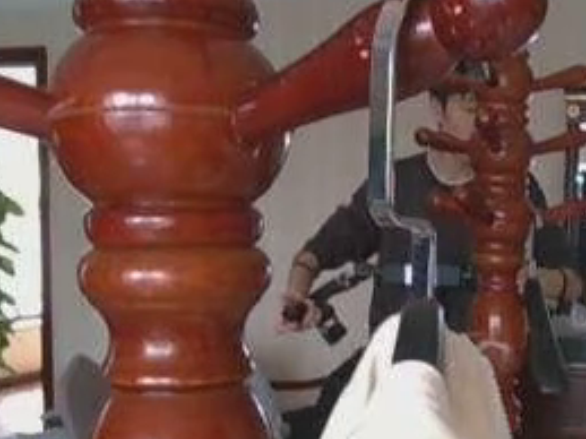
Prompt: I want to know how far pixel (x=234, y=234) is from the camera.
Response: About 13.6 inches from the camera.

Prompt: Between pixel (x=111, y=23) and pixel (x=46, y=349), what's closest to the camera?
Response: The closer one is pixel (x=111, y=23).

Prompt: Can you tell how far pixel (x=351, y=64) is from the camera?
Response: I'd estimate 11.2 inches.

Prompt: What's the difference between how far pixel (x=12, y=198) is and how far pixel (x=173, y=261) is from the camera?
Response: It's 199.6 inches farther away.

